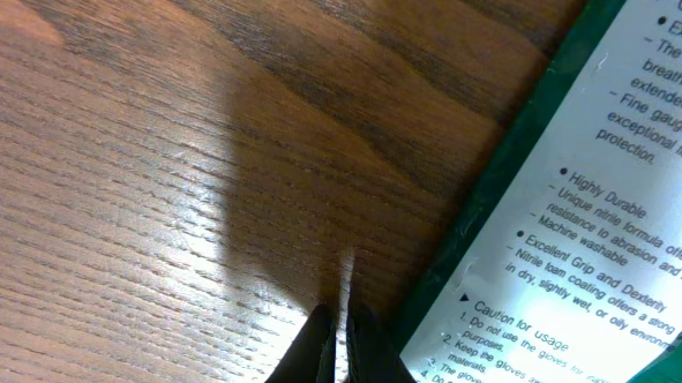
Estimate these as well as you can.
Q1. Work out how far point column 157, row 136 is from the camera's viewpoint.
A1. about 8.0 cm

Q2. Need depth of point column 424, row 257 from the camera.
A2. about 9.0 cm

Q3. What's the 3D distance point column 157, row 136 to point column 139, row 6?
A3. about 2.5 cm

Q4. depth from camera for point column 418, row 256
A4. about 8.9 cm

